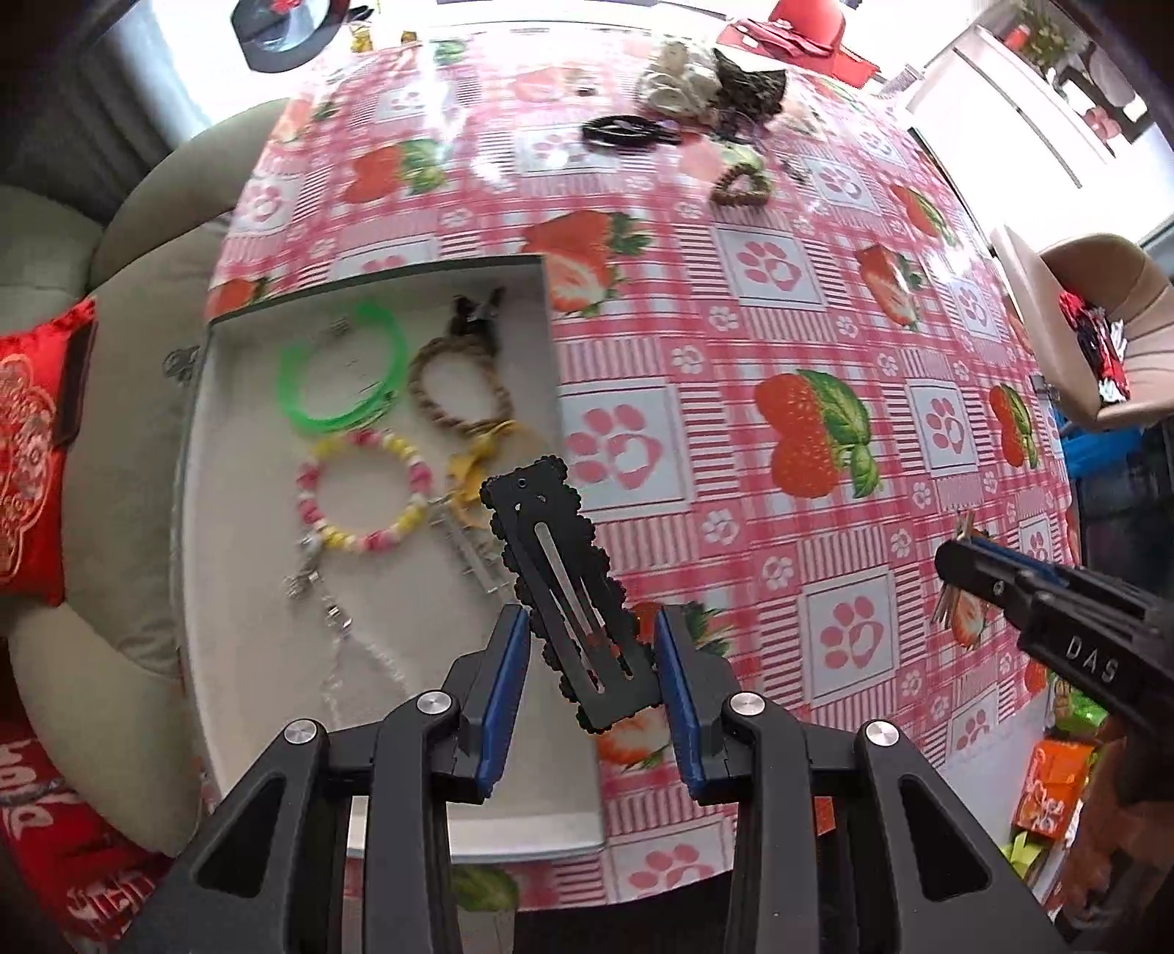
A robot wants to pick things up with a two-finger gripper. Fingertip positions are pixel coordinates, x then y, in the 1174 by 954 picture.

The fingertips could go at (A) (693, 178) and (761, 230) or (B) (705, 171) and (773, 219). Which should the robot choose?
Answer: B

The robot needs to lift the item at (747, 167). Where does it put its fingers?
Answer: [[713, 170], [772, 216]]

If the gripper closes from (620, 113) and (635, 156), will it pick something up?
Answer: Yes

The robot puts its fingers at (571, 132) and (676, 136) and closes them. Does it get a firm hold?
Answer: Yes

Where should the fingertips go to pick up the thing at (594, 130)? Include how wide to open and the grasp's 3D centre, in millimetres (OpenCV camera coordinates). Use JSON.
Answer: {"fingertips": [[594, 110], [652, 159]], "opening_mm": 84, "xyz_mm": [24, -293, 273]}

